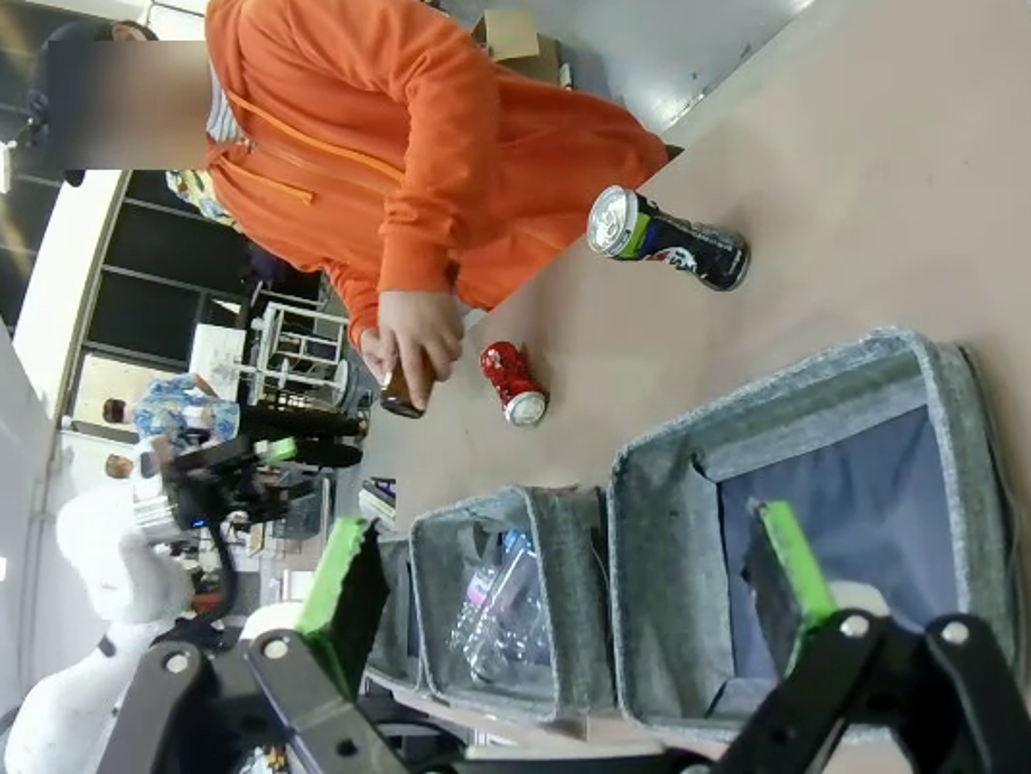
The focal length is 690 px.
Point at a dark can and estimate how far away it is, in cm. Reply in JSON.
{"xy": [667, 240], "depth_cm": 53.9}
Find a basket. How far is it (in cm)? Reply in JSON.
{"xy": [975, 506], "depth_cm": 29.3}
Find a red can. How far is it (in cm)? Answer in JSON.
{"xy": [508, 383], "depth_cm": 84.5}
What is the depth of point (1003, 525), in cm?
30.9
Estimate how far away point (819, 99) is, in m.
0.526
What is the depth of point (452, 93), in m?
0.734
